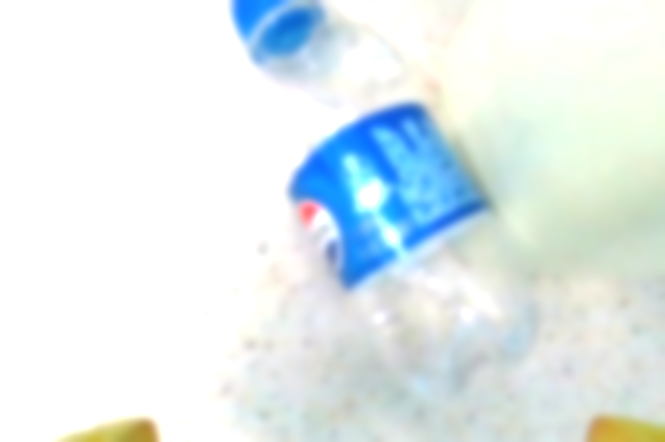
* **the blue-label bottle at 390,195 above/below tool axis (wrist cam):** 3.6 centimeters up.
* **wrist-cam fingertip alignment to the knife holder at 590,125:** 5.5 centimeters right / 5.7 centimeters up.
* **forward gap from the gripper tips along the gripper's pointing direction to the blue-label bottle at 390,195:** 5.8 centimeters.
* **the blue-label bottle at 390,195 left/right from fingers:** 0.6 centimeters right.
